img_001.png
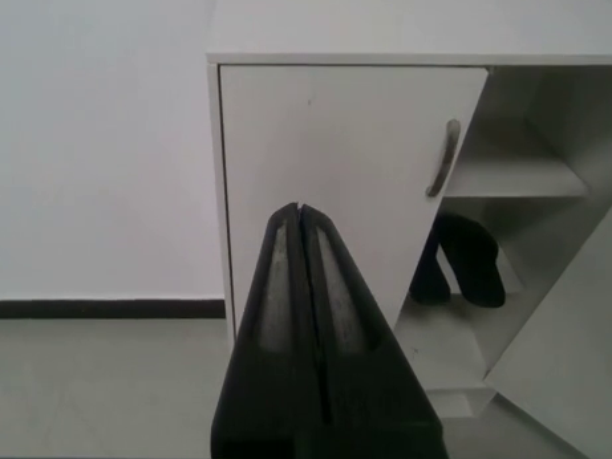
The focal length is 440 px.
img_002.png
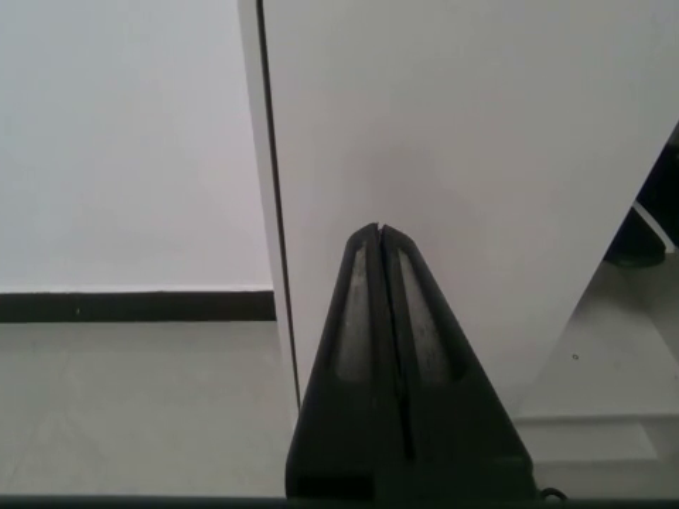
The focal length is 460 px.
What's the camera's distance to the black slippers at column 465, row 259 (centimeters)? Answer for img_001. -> Roughly 85.6 centimeters.
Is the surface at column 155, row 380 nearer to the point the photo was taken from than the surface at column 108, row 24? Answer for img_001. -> No.
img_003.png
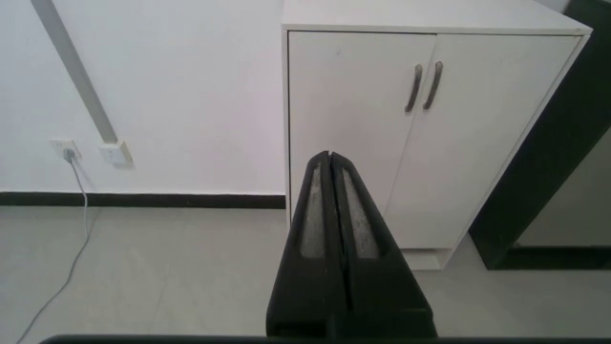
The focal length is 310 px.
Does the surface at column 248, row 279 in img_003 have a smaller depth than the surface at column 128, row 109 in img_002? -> No.
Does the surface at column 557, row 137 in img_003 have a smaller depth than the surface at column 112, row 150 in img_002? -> No.
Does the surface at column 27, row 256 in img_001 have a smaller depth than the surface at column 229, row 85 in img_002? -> No.
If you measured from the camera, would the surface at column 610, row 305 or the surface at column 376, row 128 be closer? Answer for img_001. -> The surface at column 376, row 128.
